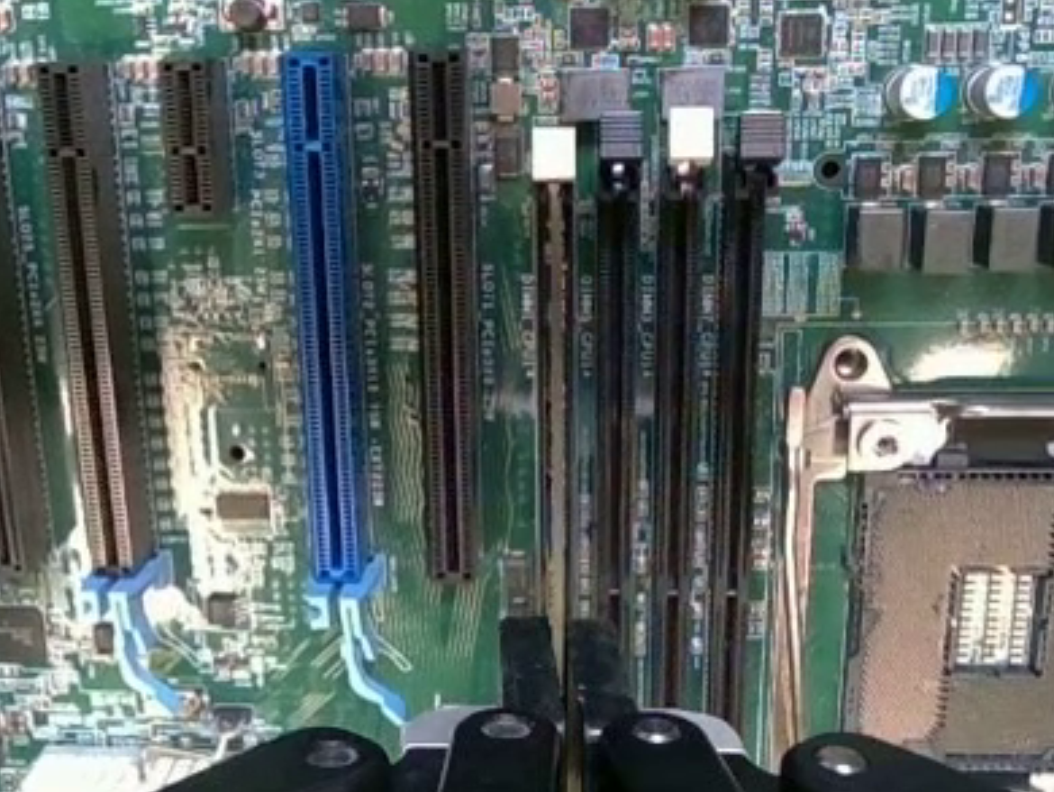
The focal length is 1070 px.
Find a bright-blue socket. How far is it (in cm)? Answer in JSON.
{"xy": [314, 304], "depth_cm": 17.4}
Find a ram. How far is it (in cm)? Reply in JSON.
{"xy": [552, 414], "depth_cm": 18.2}
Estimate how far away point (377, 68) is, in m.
0.173
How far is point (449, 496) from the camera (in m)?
0.183
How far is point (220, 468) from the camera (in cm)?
19.3
